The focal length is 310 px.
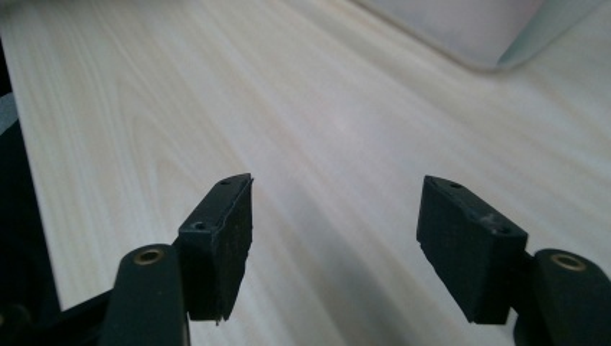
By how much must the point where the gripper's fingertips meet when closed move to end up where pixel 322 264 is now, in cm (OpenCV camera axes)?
(-0.2, 3.3, 2.2)

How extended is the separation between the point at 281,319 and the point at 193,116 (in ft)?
0.415

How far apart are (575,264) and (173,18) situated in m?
0.279

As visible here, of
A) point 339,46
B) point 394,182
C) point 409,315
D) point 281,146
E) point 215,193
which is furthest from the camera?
point 339,46

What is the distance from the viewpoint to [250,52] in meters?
0.208

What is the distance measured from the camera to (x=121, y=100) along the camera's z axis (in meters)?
0.208

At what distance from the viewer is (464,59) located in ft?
0.557

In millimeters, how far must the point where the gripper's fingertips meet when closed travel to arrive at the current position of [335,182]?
40

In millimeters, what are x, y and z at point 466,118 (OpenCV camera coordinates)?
(81, -27, 157)

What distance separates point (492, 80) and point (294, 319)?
0.155 m

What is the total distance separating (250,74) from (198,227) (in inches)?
5.84

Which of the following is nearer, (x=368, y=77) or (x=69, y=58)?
(x=368, y=77)

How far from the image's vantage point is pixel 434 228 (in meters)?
0.089

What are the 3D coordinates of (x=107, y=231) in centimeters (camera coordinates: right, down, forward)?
(-10.2, 3.0, 16.0)

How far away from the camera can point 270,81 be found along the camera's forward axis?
19.2 centimetres

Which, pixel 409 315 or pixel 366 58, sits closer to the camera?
pixel 409 315

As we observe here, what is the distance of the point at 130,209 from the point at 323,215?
0.336 ft

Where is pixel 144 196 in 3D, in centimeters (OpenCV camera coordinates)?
(-8.6, 1.3, 16.7)

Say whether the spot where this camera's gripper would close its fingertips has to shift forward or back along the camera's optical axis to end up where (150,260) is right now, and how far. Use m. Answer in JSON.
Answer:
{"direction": "back", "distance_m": 0.047}

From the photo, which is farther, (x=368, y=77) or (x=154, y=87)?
(x=154, y=87)

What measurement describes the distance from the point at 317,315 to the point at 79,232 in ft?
0.430

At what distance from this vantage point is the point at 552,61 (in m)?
0.164

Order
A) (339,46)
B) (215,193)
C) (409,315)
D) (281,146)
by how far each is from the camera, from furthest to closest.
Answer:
1. (339,46)
2. (281,146)
3. (409,315)
4. (215,193)

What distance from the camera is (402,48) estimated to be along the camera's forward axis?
7.35 inches

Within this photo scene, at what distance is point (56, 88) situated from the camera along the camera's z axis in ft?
0.743

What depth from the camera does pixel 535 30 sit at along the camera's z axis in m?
0.145

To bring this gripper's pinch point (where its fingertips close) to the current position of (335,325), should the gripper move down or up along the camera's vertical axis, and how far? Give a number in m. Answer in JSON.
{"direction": "down", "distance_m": 0.053}
